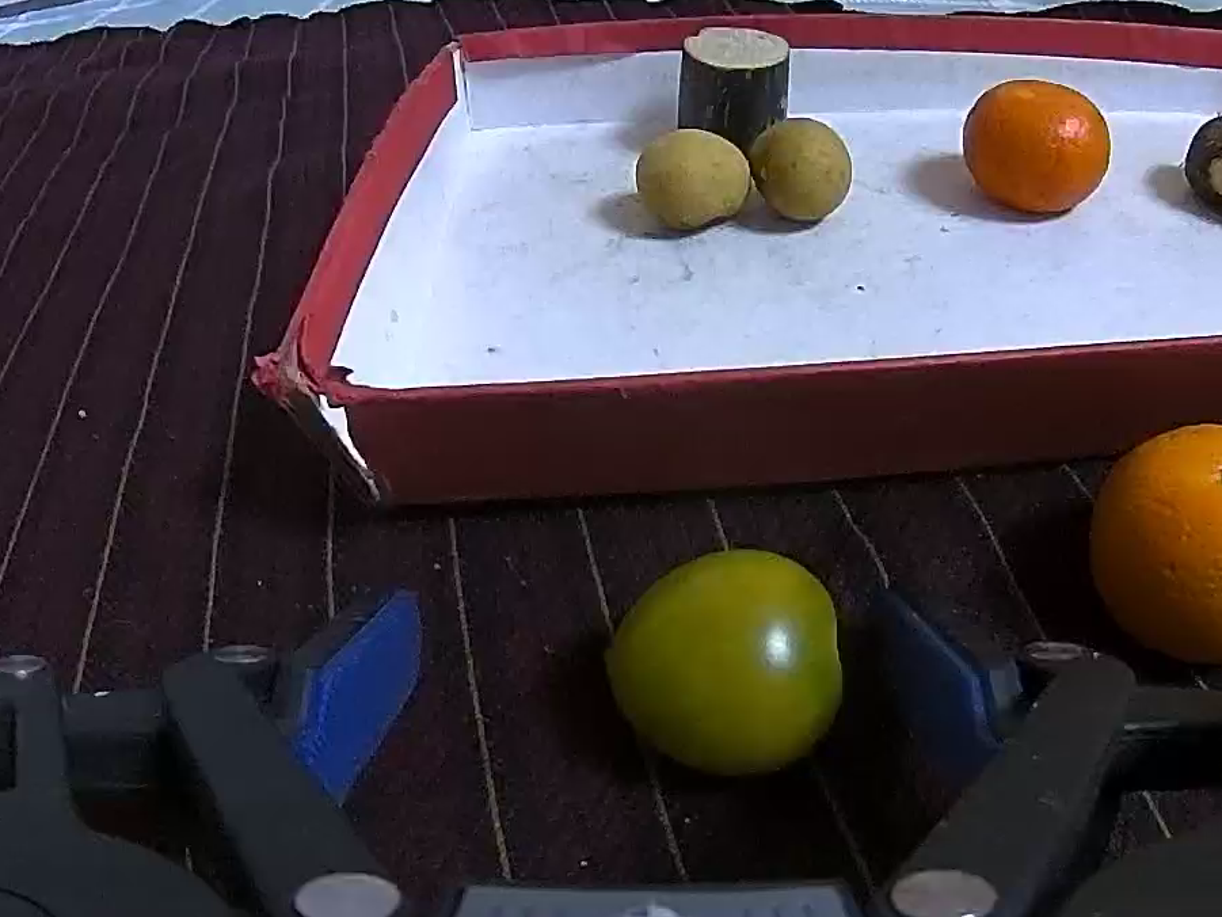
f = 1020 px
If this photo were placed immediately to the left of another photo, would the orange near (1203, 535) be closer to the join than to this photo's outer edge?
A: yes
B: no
A
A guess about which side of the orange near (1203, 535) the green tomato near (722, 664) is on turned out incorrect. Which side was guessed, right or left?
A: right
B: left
A
